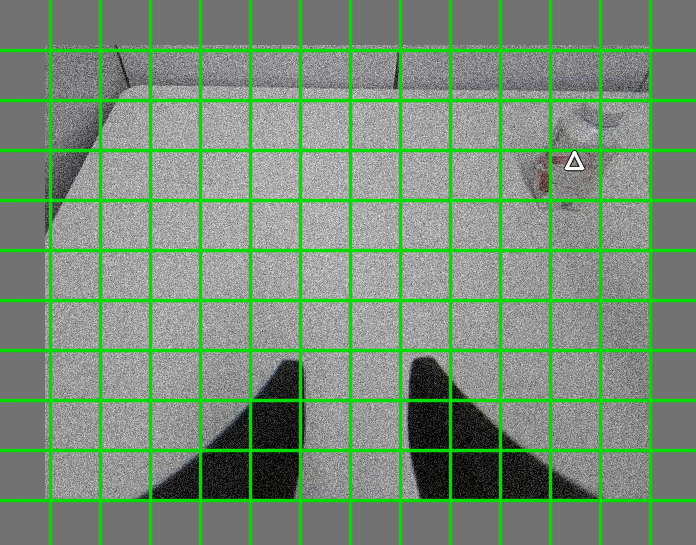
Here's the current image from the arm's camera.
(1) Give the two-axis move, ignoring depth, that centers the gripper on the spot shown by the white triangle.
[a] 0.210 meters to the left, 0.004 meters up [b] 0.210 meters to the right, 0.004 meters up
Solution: [b]
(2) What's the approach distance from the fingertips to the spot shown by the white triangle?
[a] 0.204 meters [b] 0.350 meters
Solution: [b]
